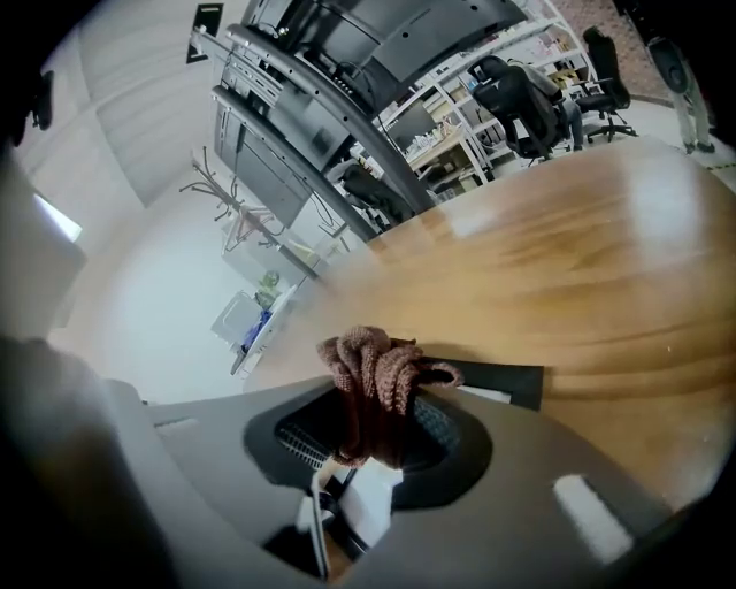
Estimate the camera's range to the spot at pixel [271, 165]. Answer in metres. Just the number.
0.559
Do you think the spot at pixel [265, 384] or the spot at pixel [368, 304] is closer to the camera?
spot at pixel [368, 304]
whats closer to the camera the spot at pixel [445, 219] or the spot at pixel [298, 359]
spot at pixel [445, 219]
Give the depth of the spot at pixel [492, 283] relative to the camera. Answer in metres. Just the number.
0.135
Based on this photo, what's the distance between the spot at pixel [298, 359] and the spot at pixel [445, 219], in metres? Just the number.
0.379
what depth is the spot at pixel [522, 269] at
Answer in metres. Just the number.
0.119
